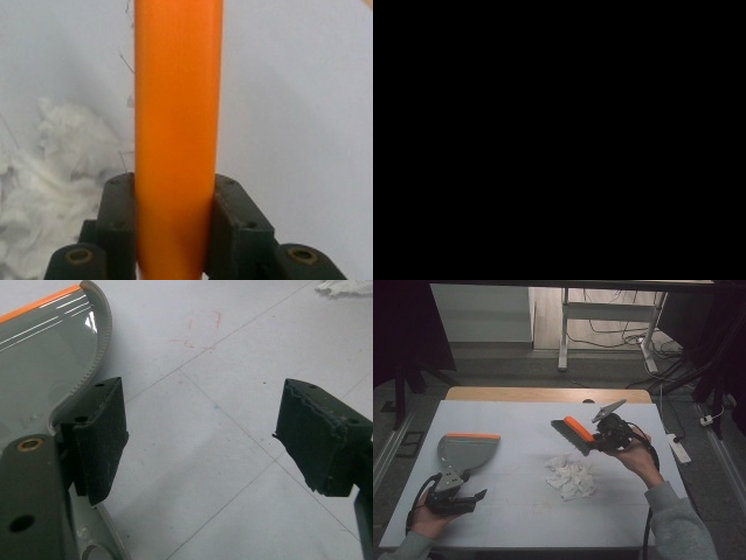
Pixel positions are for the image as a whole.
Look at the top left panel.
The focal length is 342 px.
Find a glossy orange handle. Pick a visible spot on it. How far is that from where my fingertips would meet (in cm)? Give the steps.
Where the fingertips would meet: pixel (165, 202), depth ~ 11.2 cm
Glossy orange handle: pixel (176, 113), depth ~ 8.4 cm
Ahead = object depth - fingertip depth = 8.4 - 11.2 = -2.8 cm
Right of the fingertips ~ 0.0 cm
Down from the fingertips ~ -2.4 cm
Distance = sqrt(ahead**2 + right**2 + down**2) = sqrt((-2.8)**2 + 0.0**2 + (-2.4)**2) = 3.7 cm
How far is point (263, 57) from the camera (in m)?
0.261
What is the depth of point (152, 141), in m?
0.086
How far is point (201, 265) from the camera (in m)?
0.095
